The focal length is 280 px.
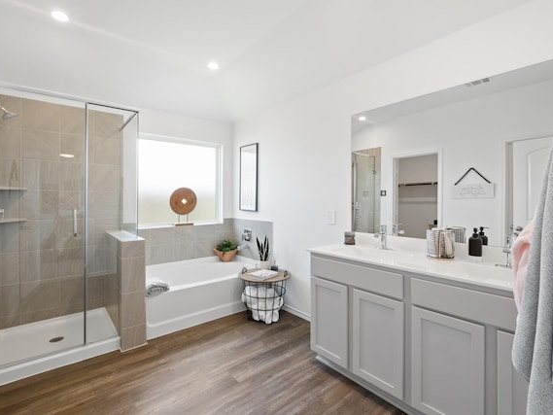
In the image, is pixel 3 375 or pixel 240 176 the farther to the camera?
pixel 240 176

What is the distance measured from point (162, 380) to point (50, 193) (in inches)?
80.6

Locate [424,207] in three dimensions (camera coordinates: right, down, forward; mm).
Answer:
(1081, 0, 2079)

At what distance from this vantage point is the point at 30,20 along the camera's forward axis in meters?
2.19

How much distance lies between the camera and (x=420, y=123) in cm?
211

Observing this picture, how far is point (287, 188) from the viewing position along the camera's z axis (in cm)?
321

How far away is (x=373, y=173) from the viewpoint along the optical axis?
237cm

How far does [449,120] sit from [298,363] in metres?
2.11

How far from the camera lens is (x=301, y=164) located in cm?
303

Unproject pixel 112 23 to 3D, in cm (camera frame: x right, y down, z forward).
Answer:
(-131, -147, 226)

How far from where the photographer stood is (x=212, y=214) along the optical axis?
13.3 feet

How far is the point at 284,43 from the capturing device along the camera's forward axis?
245cm

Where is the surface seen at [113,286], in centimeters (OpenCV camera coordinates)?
(-150, 72, 260)

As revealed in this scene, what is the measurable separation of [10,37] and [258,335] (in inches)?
128

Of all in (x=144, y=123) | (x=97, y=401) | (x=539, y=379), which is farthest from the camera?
(x=144, y=123)

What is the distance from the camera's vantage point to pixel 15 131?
2.48 metres

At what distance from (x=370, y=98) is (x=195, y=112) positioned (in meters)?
2.20

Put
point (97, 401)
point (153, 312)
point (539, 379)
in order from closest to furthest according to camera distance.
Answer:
point (539, 379)
point (97, 401)
point (153, 312)

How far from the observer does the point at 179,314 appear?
279 centimetres

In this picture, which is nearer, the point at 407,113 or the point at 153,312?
the point at 407,113

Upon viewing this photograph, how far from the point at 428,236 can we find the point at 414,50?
1373mm

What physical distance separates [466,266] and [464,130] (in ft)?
2.91

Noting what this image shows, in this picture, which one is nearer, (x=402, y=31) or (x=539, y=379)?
(x=539, y=379)
